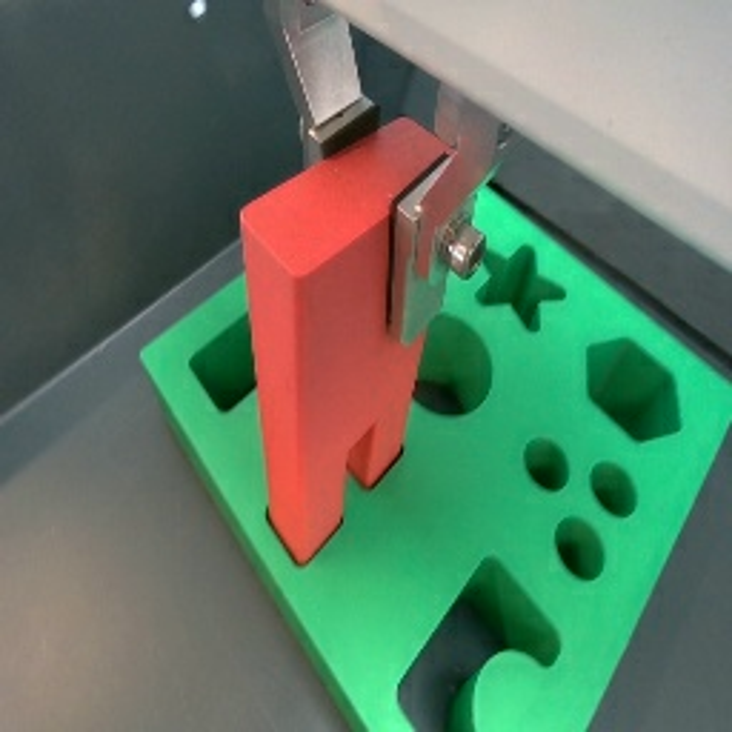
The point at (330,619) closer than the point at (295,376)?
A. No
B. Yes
A

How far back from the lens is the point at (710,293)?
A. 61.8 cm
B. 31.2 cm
B

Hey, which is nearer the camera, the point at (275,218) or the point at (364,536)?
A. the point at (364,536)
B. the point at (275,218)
B

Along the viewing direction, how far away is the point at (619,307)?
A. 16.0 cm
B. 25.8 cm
B

